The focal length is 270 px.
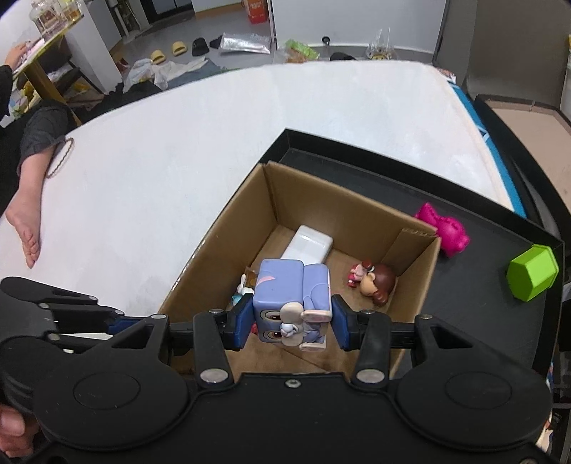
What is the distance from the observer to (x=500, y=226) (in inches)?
10.40

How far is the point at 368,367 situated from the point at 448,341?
0.034 m

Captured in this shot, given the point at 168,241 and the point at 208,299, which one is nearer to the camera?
the point at 208,299

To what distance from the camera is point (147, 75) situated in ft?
3.588

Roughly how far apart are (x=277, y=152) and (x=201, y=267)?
7.95 inches

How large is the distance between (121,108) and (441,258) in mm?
676

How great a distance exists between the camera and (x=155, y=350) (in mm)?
64

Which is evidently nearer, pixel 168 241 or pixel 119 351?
pixel 119 351

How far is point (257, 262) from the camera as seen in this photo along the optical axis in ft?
0.886

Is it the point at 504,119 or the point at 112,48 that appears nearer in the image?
the point at 504,119

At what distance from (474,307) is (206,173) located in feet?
1.232

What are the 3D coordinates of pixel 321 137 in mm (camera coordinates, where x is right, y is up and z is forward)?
(35, 123, 317)

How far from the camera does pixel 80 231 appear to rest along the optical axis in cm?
33.6

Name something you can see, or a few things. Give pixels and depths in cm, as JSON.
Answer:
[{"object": "open brown cardboard box", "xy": [357, 228], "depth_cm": 22.3}, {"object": "shallow black tray", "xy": [481, 306], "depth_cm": 23.2}, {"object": "black cap", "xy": [200, 45], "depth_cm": 133.4}]

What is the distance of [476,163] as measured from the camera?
31.0 centimetres

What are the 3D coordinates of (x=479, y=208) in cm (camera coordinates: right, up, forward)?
(22.8, 3.3, 26.9)

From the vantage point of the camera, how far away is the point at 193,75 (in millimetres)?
1234

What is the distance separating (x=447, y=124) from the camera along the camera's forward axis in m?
0.345
